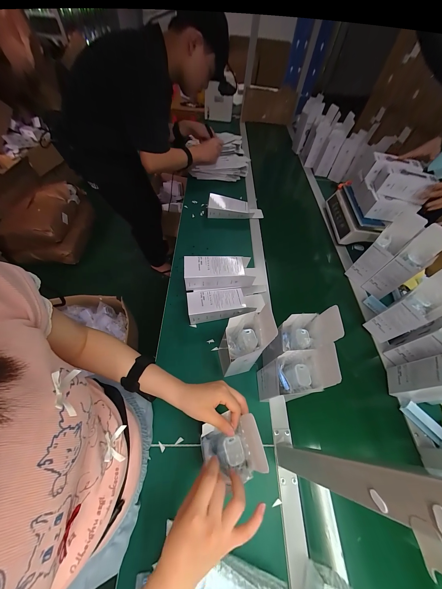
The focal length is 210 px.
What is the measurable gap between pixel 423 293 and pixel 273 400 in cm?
46.3

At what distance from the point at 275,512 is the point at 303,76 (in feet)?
6.344

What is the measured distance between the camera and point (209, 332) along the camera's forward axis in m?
0.611

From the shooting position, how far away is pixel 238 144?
1.158m

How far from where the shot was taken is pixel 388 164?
28.20 inches

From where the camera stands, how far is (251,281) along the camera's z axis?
1.924 feet

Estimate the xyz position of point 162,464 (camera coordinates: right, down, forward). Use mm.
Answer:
(-127, 366, 449)

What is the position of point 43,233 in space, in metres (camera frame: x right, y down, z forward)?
(-1.198, -0.413, 1.404)

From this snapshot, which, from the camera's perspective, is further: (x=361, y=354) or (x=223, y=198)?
(x=223, y=198)

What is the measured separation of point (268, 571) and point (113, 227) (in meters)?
1.901

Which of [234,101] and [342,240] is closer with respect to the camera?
[342,240]

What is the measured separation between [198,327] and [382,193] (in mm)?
774

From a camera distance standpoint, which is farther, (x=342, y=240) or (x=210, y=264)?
(x=342, y=240)

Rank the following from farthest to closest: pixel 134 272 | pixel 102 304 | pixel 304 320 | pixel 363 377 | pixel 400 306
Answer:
1. pixel 134 272
2. pixel 102 304
3. pixel 363 377
4. pixel 400 306
5. pixel 304 320

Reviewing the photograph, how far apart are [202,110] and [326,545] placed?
2.110 m

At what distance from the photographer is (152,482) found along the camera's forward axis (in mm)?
435

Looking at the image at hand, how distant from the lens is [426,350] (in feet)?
1.674

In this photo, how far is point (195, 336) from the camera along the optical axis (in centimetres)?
61.0

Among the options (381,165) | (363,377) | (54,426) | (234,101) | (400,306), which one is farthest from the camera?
(234,101)

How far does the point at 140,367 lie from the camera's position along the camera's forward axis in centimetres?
35.1

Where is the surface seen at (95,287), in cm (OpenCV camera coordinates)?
(-120.9, -6.7, 200.6)

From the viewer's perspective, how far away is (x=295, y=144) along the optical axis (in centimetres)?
123.2

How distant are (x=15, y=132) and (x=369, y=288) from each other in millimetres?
2620
